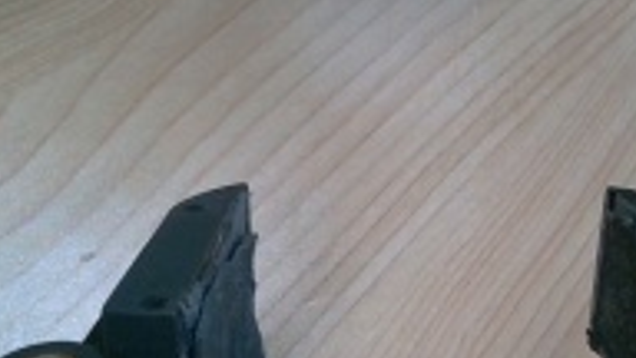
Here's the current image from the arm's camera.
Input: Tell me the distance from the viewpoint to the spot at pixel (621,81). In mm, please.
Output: about 206 mm
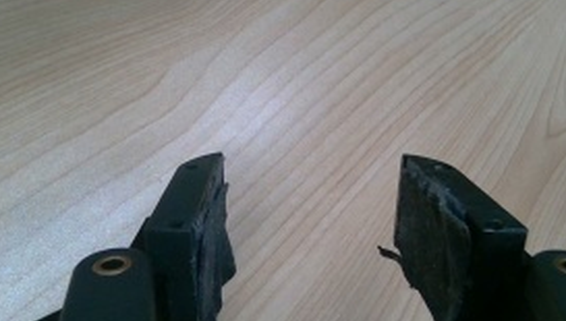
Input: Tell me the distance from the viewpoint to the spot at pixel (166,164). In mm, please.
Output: about 144 mm
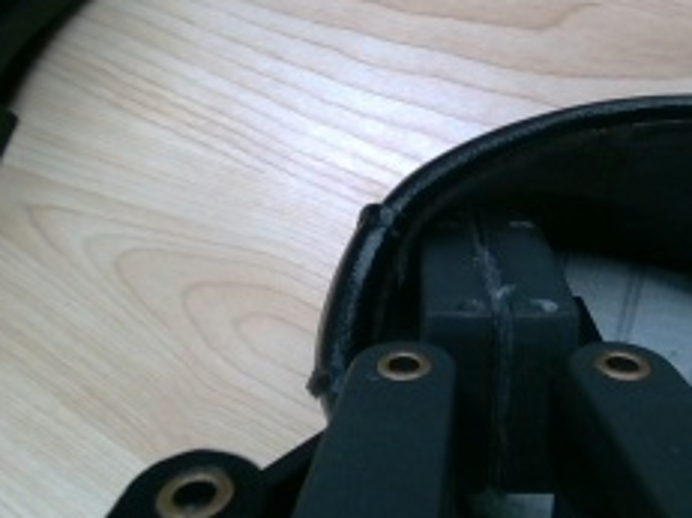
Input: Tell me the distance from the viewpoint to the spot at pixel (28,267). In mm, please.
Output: about 234 mm
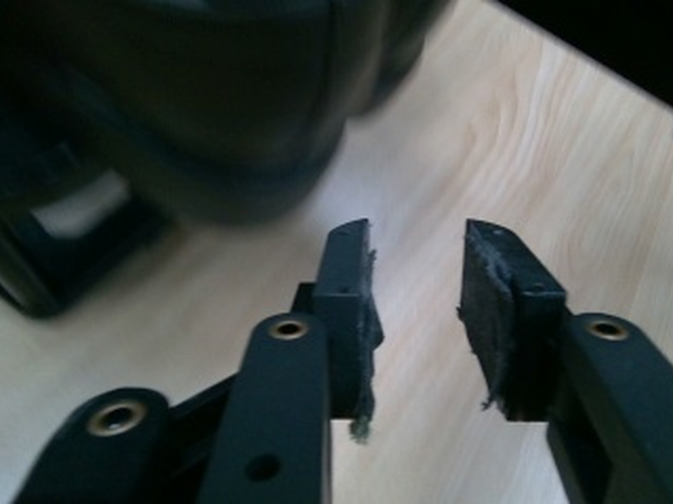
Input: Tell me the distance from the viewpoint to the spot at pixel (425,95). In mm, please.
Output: about 385 mm
